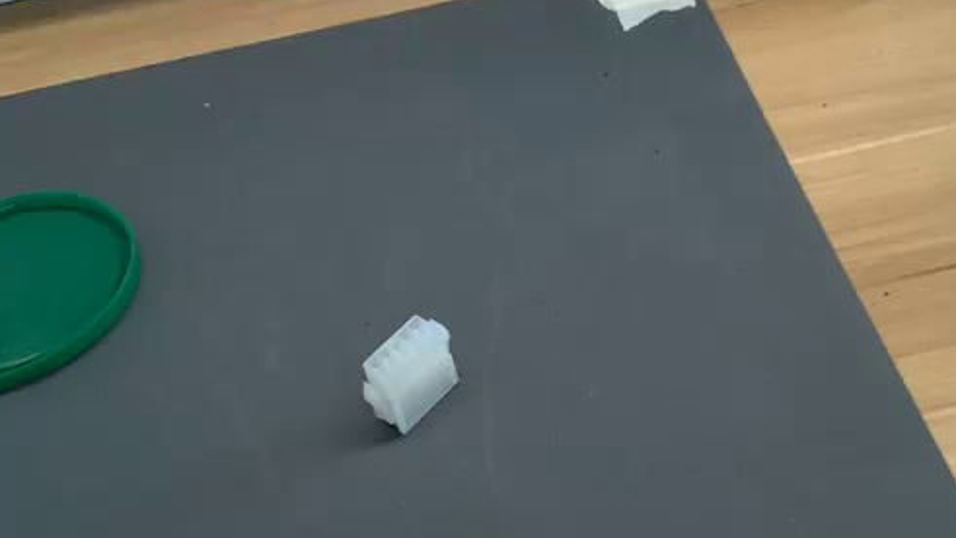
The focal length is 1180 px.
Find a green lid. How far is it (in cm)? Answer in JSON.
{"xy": [6, 291], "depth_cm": 39.7}
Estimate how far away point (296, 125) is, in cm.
44.0
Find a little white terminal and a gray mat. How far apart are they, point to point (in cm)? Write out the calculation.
Little white terminal: at (409, 371), depth ≈ 32.9 cm
Gray mat: at (444, 529), depth ≈ 31.8 cm
Offset in the image plane ≈ 4.4 cm
Depth offset = 32.9 - 31.8 = 1.1 cm
Total distance = sqrt(offset in the image plane^2 + depth offset^2) = sqrt(4.4^2 + 1.1^2) = 4.5 cm
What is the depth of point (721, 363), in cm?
34.2
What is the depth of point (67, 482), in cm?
34.6
